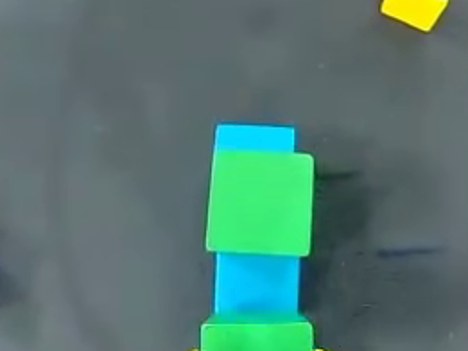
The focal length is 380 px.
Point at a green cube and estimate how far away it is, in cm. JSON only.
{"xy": [260, 208], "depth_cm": 10.5}
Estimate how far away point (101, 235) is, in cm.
16.3
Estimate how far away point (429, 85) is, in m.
0.177
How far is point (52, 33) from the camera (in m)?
0.181
